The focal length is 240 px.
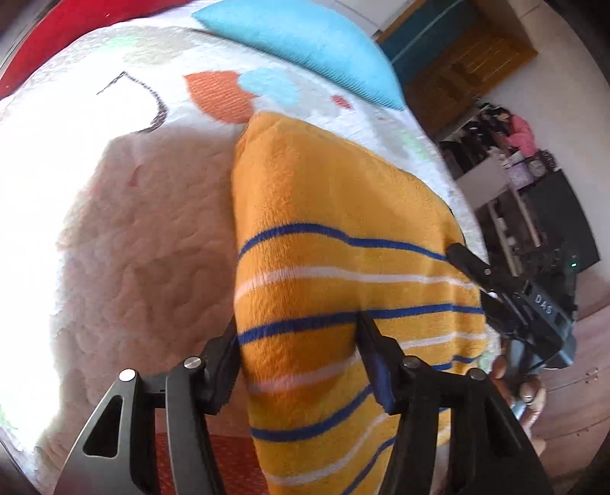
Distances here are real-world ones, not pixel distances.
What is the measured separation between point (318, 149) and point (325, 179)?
0.074 ft

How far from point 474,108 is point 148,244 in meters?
2.627

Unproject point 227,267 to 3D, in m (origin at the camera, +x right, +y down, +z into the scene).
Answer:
(-0.048, 0.008, 0.145)

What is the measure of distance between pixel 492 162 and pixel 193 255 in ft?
6.057

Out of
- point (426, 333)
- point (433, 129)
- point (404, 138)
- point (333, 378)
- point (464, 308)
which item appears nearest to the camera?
point (333, 378)

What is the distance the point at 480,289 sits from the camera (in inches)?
7.20

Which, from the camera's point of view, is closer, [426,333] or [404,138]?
[426,333]

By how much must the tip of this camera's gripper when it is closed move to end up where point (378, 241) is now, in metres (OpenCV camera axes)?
(0.045, -0.042, 0.003)

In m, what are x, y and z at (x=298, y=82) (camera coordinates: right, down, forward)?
(-0.006, -0.261, 0.284)

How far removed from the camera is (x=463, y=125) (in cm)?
156.0

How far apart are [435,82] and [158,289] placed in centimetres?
313.8

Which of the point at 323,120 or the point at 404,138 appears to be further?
the point at 404,138

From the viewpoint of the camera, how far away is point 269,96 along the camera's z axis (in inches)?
9.61

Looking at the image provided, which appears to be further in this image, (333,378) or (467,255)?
(467,255)

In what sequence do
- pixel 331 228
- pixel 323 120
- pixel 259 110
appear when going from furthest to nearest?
pixel 323 120
pixel 259 110
pixel 331 228

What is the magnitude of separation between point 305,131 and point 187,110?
14.1 centimetres

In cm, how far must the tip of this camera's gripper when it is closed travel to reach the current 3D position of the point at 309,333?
4.1

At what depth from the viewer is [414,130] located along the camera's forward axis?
0.488m

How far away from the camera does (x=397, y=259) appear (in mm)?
138

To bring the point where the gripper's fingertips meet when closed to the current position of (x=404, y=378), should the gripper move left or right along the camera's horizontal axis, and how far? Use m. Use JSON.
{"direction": "right", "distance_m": 0.036}

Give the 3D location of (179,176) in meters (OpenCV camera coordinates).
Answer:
(-0.092, -0.059, 0.153)

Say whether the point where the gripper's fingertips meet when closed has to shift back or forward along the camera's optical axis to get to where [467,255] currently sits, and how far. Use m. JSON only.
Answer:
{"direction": "forward", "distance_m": 0.025}

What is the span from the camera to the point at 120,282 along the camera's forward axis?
4.24 inches

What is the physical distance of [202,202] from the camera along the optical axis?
0.506 ft

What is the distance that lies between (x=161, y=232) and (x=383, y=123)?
40.9 cm

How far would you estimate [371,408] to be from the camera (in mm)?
105

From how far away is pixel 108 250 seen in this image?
109 mm
